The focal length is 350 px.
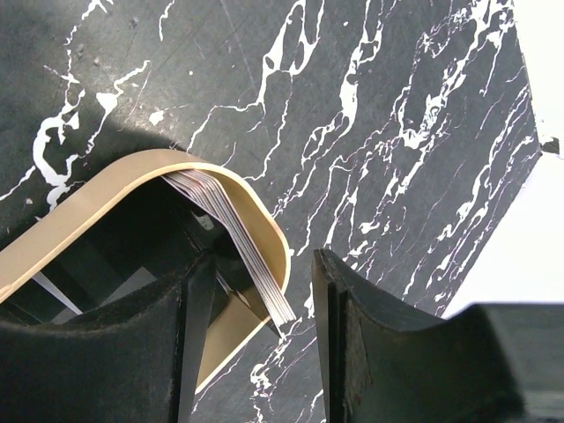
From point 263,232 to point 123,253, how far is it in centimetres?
6.8

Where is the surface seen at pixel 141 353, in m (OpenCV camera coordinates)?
(-0.026, 0.025, 0.063)

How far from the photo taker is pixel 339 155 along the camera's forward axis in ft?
0.762

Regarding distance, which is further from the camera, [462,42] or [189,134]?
[462,42]

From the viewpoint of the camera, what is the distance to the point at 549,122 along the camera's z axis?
1.339 feet

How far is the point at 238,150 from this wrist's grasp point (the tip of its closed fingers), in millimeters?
66

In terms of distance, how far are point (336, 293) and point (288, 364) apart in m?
0.211

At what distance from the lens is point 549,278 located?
0.416m

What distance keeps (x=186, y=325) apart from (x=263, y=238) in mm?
78

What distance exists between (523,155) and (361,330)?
450 millimetres

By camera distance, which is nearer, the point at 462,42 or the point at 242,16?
the point at 242,16

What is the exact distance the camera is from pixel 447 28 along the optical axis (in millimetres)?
253

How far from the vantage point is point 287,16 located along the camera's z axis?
178 millimetres

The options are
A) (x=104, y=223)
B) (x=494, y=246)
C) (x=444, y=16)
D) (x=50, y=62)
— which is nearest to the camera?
(x=50, y=62)

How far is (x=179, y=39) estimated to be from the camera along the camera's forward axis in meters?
0.151

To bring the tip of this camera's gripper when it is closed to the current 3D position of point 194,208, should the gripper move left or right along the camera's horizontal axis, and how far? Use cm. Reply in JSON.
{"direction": "left", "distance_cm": 3.5}

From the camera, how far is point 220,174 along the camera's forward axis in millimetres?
142

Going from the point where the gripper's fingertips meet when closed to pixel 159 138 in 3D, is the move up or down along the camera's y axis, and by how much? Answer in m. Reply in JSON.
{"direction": "up", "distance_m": 0.052}

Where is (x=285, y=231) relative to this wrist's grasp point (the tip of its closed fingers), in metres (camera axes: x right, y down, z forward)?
(0.010, -0.006, 0.078)

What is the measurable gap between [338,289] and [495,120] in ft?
1.104

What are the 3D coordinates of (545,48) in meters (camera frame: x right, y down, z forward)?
(0.255, -0.161, 0.333)

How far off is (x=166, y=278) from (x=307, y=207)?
140 mm

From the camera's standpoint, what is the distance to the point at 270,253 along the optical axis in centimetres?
17.0

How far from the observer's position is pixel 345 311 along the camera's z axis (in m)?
0.081

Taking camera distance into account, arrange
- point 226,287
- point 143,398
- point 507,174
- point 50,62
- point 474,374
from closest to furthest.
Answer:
1. point 474,374
2. point 143,398
3. point 50,62
4. point 226,287
5. point 507,174

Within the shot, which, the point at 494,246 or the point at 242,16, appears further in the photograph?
the point at 494,246

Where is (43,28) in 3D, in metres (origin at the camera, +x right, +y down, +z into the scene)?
(-0.087, -0.067, 0.124)
